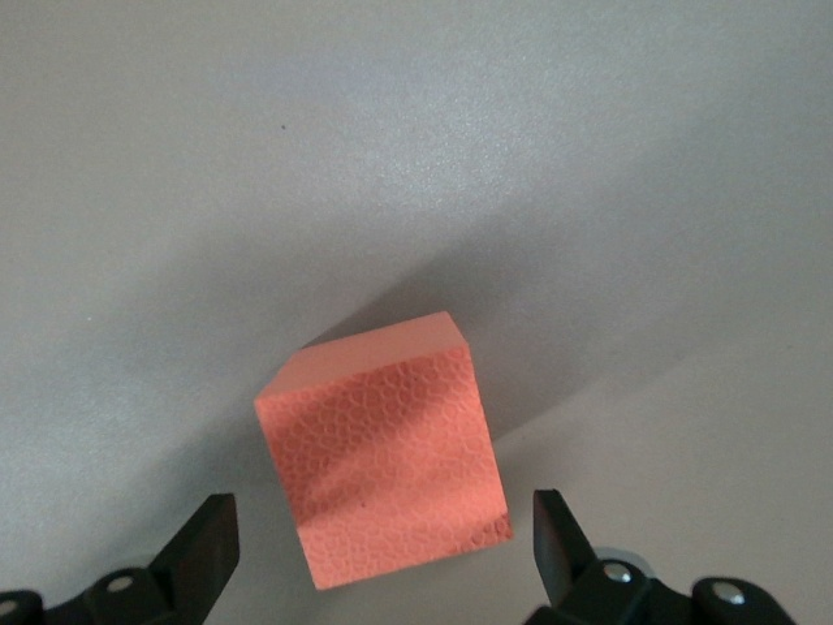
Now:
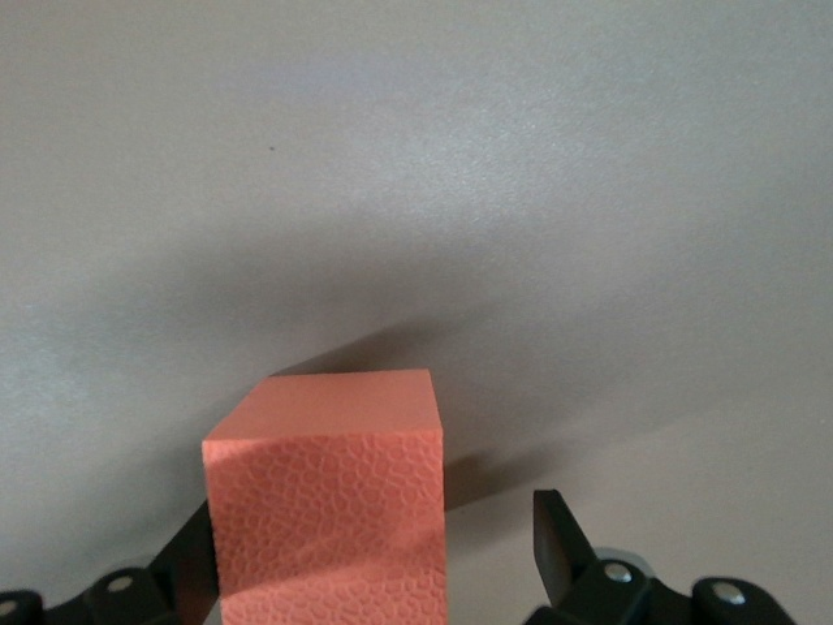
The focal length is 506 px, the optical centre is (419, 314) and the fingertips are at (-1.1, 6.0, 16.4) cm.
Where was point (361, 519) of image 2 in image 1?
[411, 442]
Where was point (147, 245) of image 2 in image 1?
[182, 241]
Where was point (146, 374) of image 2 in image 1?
[181, 372]
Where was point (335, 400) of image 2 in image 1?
[368, 352]
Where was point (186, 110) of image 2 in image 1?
[199, 105]
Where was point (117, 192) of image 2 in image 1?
[148, 194]
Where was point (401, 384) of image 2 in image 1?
[423, 325]
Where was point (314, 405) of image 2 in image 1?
[350, 358]
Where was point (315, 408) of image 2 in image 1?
[352, 360]
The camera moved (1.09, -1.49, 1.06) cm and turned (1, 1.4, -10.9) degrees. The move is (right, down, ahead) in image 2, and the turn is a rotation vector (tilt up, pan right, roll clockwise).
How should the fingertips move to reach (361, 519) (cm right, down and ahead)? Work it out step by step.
In image 1: (411, 442)
Lens distortion: small
Without the rotation = (411, 442) rotated by (-1, -1.4, 10.9) degrees = (374, 447)
Disparity in y = 447 - 519 = -72 px
Pixels from centre = 447 - 314 = 133 px
Depth = (focal length * move down - pixels from centre * move ahead) / disparity = (506 * (-1.49) - 133 * 1.06) / (-72) = (-753.94 - 140.98) / (-72) = -894.92 / (-72) = 12.4 cm
Right of the camera = (x - centre x) * depth / focal length = (361 - 419) * 12.4 / 506 = -1.4 cm
Down from the camera = (y - centre y) * depth / focal length = (519 - 314) * 12.4 / 506 = 5.0 cm
From the fingertips = (right, down, depth) - fingertips = (-1.4, 5.0, 12.4) - (-1.1, 6.0, 16.4) = (-0.3, -1.0, -4.0) cm
Between the fingers? maybe
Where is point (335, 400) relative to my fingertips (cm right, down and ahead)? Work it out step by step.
In image 1: (368, 352)
Lens distortion: small
Without the rotation = (368, 352) rotated by (-1, -1.4, 10.9) degrees = (348, 349)
Disparity in y = 349 - 400 = -51 px
Pixels from centre = 349 - 314 = 35 px
Depth = (focal length * move down - pixels from centre * move ahead) / disparity = (506 * (-1.49) - 35 * 1.06) / (-51) = (-753.94 - 37.1) / (-51) = -791.04 / (-51) = 15.5 cm
Right of the camera = (x - centre x) * depth / focal length = (335 - 419) * 15.5 / 506 = -2.6 cm
Down from the camera = (y - centre y) * depth / focal length = (400 - 314) * 15.5 / 506 = 2.6 cm
From the fingertips = (right, down, depth) - fingertips = (-2.6, 2.6, 15.5) - (-1.1, 6.0, 16.4) = (-1.5, -3.4, -0.9) cm
Between the fingers? no
